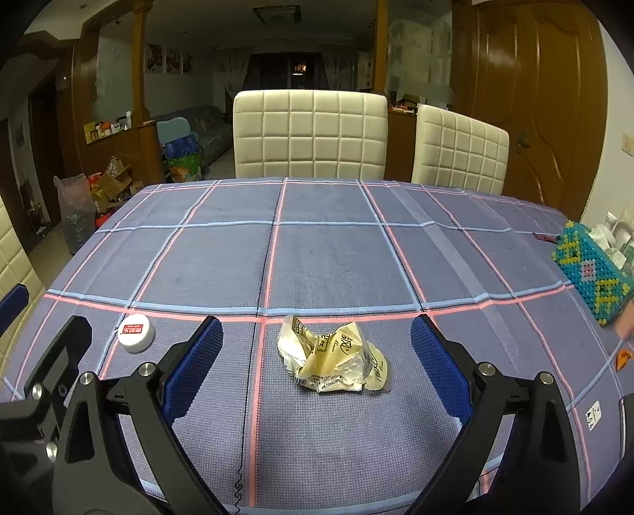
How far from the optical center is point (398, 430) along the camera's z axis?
134mm

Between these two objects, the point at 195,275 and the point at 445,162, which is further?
the point at 445,162

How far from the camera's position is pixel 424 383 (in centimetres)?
16.4

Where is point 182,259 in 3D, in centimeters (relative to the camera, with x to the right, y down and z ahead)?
(-16.8, 0.7, 27.5)

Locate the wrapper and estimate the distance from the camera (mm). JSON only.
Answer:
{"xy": [330, 359], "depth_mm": 159}

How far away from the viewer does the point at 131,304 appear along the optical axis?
8.20 inches

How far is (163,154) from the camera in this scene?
2037mm

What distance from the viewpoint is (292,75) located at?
14.872 ft

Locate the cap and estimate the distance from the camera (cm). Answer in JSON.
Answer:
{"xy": [137, 332], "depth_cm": 17.1}

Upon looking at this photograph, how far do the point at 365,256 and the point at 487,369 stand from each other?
0.779 feet

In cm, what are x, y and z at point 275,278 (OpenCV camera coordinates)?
(-4.3, 2.5, 25.8)

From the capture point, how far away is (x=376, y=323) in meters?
0.215

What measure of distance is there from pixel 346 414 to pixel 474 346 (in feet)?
0.461

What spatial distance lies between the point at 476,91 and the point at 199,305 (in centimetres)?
223.3

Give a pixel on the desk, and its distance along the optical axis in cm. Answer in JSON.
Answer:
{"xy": [329, 257], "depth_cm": 29.0}

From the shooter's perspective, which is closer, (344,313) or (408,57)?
(344,313)

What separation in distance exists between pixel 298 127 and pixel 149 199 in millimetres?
388

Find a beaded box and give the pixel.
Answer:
(595,274)

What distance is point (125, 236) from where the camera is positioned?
12.30 inches

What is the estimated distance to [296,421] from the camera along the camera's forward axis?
0.463ft

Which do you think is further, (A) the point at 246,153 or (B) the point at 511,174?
(B) the point at 511,174
